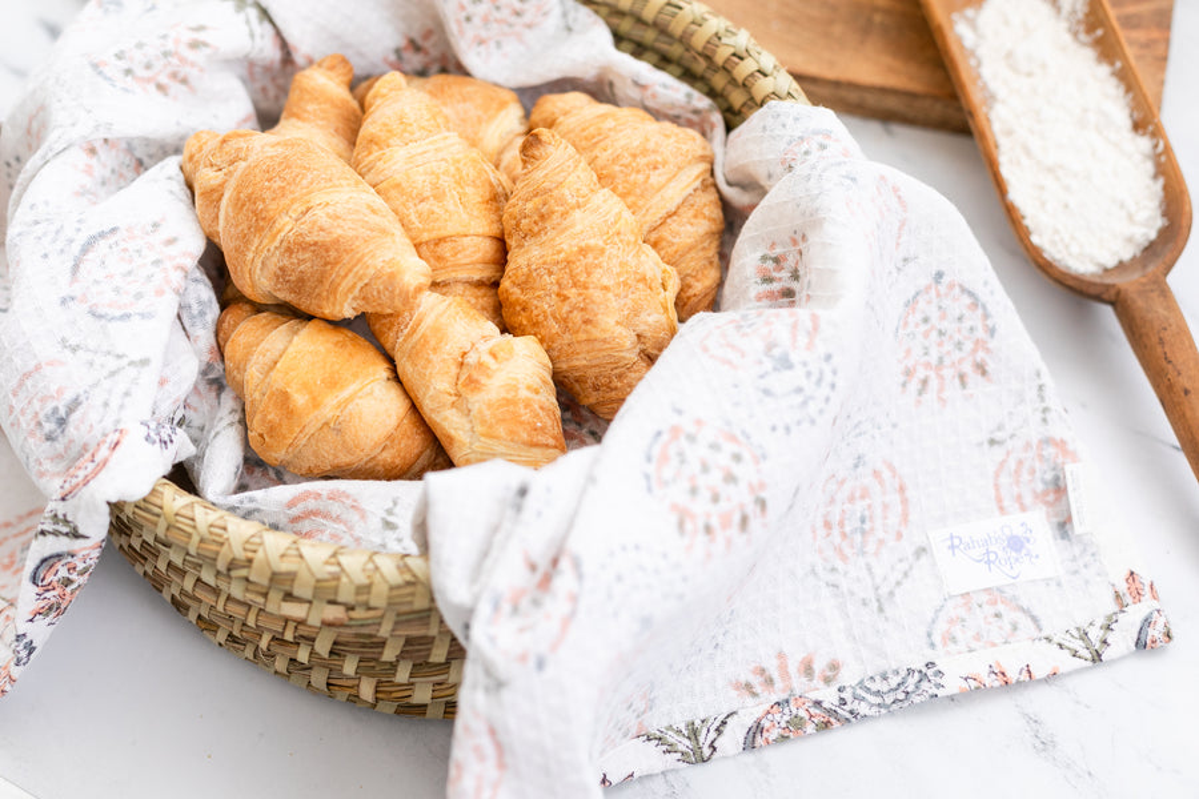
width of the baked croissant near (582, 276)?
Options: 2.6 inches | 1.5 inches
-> 2.6 inches
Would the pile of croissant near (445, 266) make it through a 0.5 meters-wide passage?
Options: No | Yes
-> Yes
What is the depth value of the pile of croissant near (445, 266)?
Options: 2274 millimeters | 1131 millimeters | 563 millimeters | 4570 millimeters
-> 563 millimeters
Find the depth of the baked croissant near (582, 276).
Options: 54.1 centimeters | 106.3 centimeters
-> 54.1 centimeters
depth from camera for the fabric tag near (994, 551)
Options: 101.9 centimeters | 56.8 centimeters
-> 56.8 centimeters
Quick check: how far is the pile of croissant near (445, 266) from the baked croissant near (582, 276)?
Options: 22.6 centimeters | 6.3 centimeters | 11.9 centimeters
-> 6.3 centimeters
